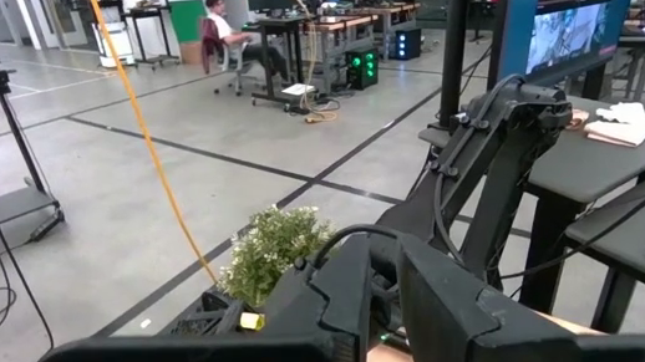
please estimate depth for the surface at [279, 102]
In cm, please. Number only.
466

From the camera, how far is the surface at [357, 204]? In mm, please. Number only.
2649

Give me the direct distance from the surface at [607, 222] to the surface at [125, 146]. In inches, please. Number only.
154

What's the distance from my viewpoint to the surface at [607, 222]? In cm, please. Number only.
76

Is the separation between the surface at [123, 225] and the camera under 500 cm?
yes

